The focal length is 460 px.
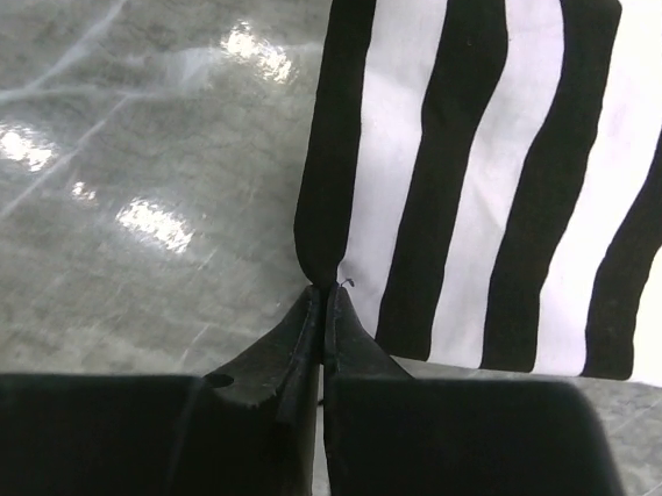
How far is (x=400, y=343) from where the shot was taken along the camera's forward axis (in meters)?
0.169

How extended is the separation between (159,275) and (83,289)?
2.6 centimetres

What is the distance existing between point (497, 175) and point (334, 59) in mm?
68

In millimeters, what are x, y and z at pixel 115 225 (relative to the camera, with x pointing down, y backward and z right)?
(-7, -153, -71)

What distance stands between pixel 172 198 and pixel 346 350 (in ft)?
0.297

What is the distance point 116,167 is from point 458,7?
0.396 feet

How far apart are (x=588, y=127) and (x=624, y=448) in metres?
0.144

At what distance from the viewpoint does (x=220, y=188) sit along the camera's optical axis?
154mm

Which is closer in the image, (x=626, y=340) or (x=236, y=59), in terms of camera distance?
(x=236, y=59)

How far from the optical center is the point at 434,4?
0.141 m

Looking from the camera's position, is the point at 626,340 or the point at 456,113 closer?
the point at 456,113

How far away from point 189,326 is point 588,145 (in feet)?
0.503

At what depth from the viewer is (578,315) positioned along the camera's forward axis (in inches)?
6.73

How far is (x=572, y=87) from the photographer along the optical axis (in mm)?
149

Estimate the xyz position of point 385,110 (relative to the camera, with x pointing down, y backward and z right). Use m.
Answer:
(-0.045, -0.149, 0.018)

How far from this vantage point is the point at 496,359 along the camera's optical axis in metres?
0.173

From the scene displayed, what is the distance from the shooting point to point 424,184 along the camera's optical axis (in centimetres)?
15.5

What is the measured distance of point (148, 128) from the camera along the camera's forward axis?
14.7 cm

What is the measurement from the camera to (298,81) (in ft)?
0.485

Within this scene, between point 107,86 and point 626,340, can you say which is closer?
point 107,86

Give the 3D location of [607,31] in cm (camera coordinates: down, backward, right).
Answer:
(-7.0, -14.4, 9.0)
